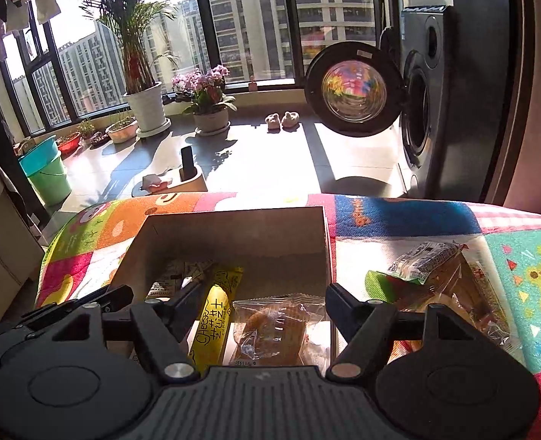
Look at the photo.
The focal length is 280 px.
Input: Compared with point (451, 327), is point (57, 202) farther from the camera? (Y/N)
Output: Y.
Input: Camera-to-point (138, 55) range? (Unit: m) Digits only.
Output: 1.80
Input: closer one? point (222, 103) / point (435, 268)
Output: point (435, 268)
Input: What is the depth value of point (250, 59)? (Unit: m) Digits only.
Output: 2.08
